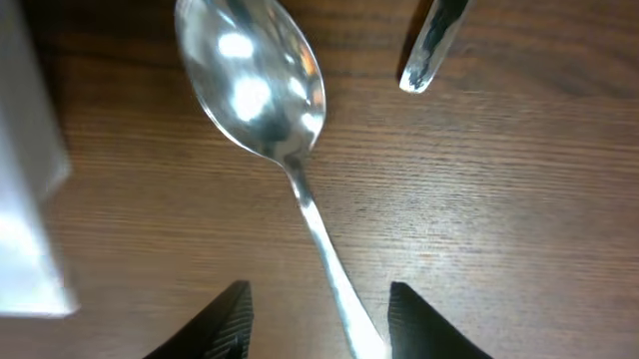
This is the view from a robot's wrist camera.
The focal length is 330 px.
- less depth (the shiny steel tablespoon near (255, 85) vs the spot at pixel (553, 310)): The shiny steel tablespoon near (255, 85)
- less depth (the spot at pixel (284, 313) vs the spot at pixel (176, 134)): The spot at pixel (176, 134)
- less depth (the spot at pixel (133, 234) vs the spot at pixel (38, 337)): The spot at pixel (133, 234)
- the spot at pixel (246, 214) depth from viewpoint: 140 mm
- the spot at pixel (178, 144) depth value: 127 mm
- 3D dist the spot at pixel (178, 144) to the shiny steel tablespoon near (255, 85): 40 mm
